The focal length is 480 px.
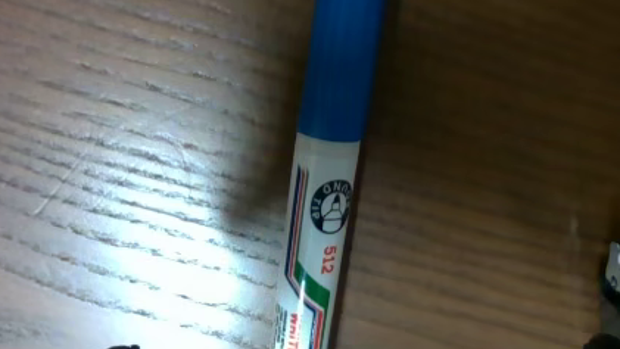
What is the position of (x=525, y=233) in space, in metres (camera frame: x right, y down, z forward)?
(0.058, 0.016, 0.123)

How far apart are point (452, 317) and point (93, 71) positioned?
0.113 metres

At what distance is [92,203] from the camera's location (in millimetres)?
129

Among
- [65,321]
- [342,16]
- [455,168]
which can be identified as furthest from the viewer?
[65,321]

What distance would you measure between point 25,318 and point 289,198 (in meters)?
0.088

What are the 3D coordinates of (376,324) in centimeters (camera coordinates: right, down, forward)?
(1.9, 4.3, 13.4)

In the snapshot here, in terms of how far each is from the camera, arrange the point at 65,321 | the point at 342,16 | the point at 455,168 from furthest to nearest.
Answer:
the point at 65,321, the point at 455,168, the point at 342,16

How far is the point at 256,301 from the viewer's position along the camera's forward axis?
13.4 cm

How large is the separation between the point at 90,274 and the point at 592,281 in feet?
0.458

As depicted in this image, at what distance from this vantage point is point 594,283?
0.126 meters

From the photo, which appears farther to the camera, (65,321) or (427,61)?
(65,321)

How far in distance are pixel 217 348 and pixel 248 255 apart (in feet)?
0.105

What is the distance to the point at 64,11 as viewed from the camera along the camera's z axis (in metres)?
0.116

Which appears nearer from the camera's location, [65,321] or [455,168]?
[455,168]

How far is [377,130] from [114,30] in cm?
6.5

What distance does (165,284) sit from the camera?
134 millimetres

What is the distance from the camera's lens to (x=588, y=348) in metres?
0.084

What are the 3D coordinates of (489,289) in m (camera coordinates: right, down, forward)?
(0.050, 0.032, 0.128)

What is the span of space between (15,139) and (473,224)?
0.118m

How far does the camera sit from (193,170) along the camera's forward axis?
0.409 feet

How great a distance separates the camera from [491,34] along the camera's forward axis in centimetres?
11.0

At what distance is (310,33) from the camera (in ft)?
0.370

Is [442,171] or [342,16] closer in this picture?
[342,16]
